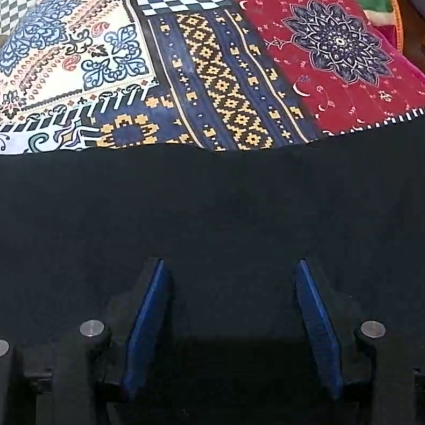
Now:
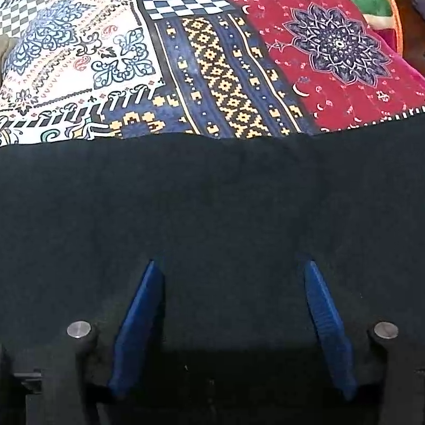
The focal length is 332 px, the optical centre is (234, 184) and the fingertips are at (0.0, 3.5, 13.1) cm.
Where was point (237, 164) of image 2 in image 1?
[240, 172]
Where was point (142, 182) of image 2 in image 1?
[138, 190]
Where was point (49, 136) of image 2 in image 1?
[37, 141]
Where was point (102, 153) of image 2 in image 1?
[93, 161]
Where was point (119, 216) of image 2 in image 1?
[117, 221]
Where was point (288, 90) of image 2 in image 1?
[288, 90]
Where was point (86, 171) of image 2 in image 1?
[77, 182]
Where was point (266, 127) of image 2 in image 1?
[266, 130]
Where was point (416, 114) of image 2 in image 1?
[420, 115]
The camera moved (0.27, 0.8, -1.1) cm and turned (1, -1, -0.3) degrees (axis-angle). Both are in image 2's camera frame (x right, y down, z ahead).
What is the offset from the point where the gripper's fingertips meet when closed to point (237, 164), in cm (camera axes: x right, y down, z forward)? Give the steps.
Match in image 1: (240, 172)
Lens distortion: small
Corrected for the turn = (240, 172) rotated by (-1, 1, 0.3) degrees = (246, 178)
Parallax in y = 178 - 164 = 14 px
Pixels from centre = 178 - 184 = -6 px
Depth = (focal length × move down - pixels from centre × move ahead) / parallax = (332 × 0.8 - (-6) × (-1.1)) / 14 = (265.6 - 6.6) / 14 = 259 / 14 = 18.5 cm
Right of the camera = (x - centre x) × depth / focal length = (237 - 234) × 18.5 / 332 = 0.2 cm
Down from the camera = (y - centre y) × depth / focal length = (164 - 184) × 18.5 / 332 = -1.1 cm
From the fingertips = (right, down, depth) - fingertips = (0.2, -1.1, 18.5) - (0.0, 3.5, 13.1) = (0.2, -4.6, 5.4) cm
Between the fingers? no
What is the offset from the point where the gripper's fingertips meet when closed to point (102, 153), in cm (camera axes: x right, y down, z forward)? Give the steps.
Match in image 1: (93, 161)
Lens distortion: too large to triangulate
Estimated depth ≈ 16.7 cm
Right of the camera ≈ -7.0 cm
Down from the camera ≈ -1.7 cm
From the fingertips = (right, down, depth) - fingertips = (-7.0, -1.7, 16.7) - (0.0, 3.5, 13.1) = (-7.0, -5.2, 3.6) cm
Between the fingers? no
